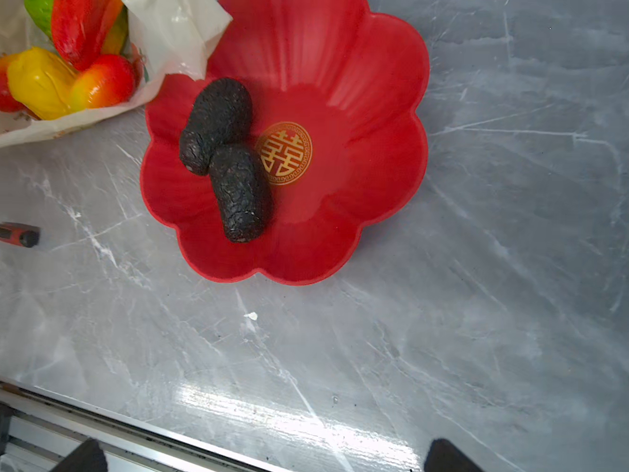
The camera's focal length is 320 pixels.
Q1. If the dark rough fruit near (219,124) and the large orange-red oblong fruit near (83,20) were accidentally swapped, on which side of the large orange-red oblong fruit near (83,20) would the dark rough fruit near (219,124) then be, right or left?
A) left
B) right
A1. A

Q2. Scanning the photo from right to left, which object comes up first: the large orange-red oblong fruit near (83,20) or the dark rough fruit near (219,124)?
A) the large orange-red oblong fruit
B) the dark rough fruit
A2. B

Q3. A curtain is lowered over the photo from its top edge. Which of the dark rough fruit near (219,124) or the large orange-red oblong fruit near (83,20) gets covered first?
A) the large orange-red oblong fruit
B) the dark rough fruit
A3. A

